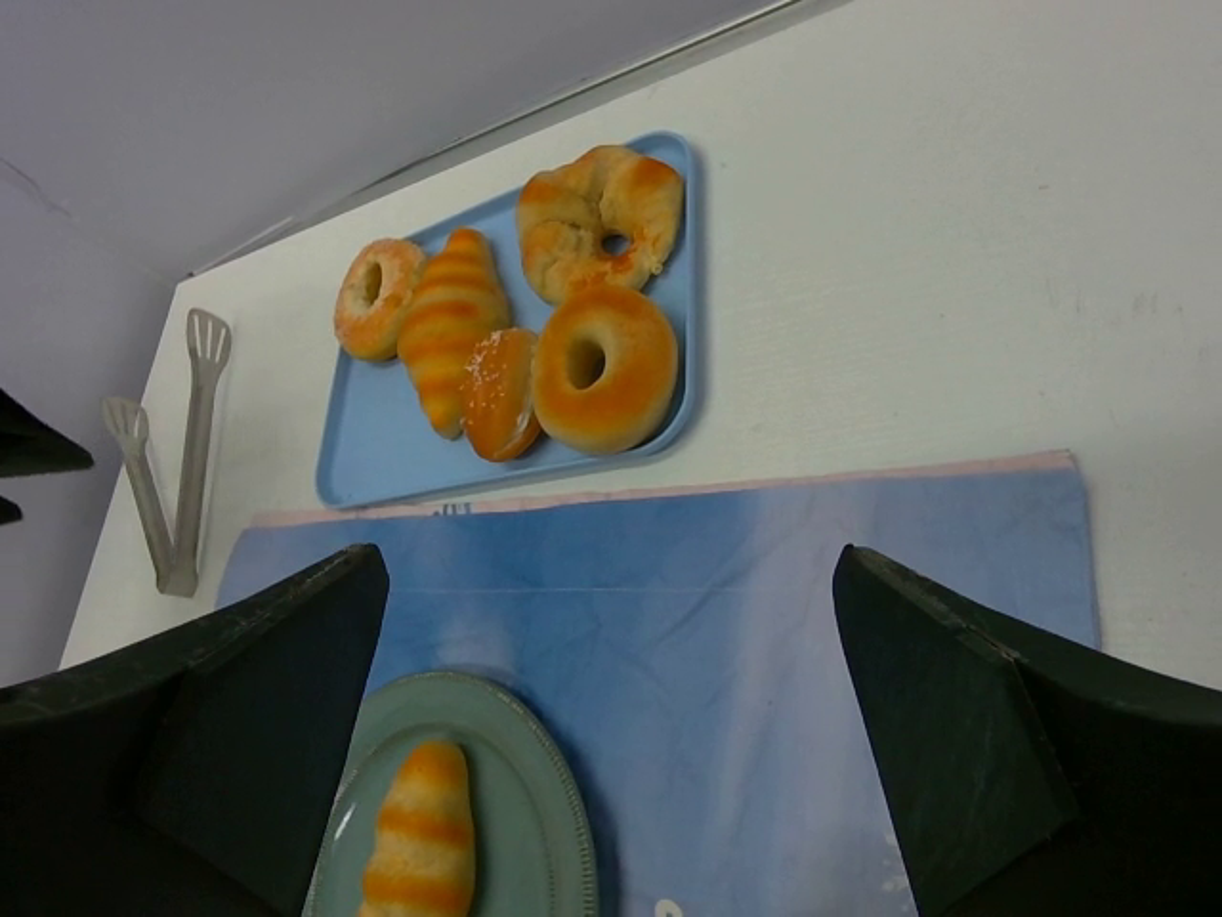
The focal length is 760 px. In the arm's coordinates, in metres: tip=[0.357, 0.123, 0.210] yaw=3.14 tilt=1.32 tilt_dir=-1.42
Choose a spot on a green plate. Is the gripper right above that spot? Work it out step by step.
Green plate: at (531, 830)
Where the gripper would land: (874, 678)
Offset right in the image ≈ -0.168 m
Offset up in the image ≈ -0.059 m
Image right, in the arm's axes = (cos(yaw), sin(yaw)) = (cos(3.14), sin(3.14)) = (-1.000, 0.002)
Image up, in the arm's axes = (-sin(yaw), cos(yaw)) = (-0.002, -1.000)
Move = offset right * image right + offset up * image up = -0.168 * (-1.000, 0.002) + (-0.059) * (-0.002, -1.000) = (0.168, 0.059) m
Goal = tip + move = (0.357, 0.123) + (0.168, 0.059) = (0.525, 0.182) m
Length of the move = sqrt(0.168^2 + 0.059^2) = 0.178 m
Lined up (within 0.02 m)? 0.178 >= 0.02, so no
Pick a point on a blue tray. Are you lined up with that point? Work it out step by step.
Blue tray: at (379, 457)
Where the gripper would land: (874, 678)
Offset right in the image ≈ -0.319 m
Offset up in the image ≈ 0.174 m
Image right, in the arm's axes = (cos(yaw), sin(yaw)) = (cos(3.14), sin(3.14)) = (-1.000, 0.002)
Image up, in the arm's axes = (-sin(yaw), cos(yaw)) = (-0.002, -1.000)
Move = offset right * image right + offset up * image up = -0.319 * (-1.000, 0.002) + 0.174 * (-0.002, -1.000) = (0.319, -0.175) m
Goal = tip + move = (0.357, 0.123) + (0.319, -0.175) = (0.676, -0.052) m
Length of the move = sqrt(0.319^2 + (-0.175)^2) = 0.364 m
Lined up (within 0.02 m)? 0.364 >= 0.02, so no
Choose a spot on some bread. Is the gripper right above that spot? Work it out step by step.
Bread: at (461, 304)
Where the gripper would land: (874, 678)
Offset right in the image ≈ -0.215 m
Offset up in the image ≈ 0.243 m
Image right, in the arm's axes = (cos(yaw), sin(yaw)) = (cos(3.14), sin(3.14)) = (-1.000, 0.002)
Image up, in the arm's axes = (-sin(yaw), cos(yaw)) = (-0.002, -1.000)
Move = offset right * image right + offset up * image up = -0.215 * (-1.000, 0.002) + 0.243 * (-0.002, -1.000) = (0.215, -0.243) m
Goal = tip + move = (0.357, 0.123) + (0.215, -0.243) = (0.572, -0.120) m
Length of the move = sqrt(0.215^2 + (-0.243)^2) = 0.324 m
Lined up (within 0.02 m)? 0.324 >= 0.02, so no
